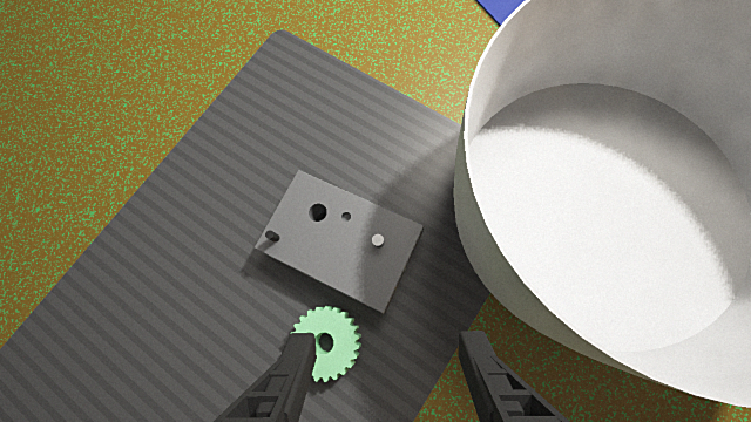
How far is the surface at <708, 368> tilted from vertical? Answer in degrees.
5
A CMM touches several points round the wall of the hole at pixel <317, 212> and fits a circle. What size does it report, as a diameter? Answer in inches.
0.4
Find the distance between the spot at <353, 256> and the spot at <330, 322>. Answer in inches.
1.6
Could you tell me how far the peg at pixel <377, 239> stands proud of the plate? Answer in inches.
0.3
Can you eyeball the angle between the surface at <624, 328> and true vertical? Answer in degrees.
90
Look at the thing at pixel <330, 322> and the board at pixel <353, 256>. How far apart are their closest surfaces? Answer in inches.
0.4
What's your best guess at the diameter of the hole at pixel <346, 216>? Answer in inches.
0.2
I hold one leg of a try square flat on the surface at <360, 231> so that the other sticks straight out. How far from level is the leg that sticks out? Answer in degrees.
90
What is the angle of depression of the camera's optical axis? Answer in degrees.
74
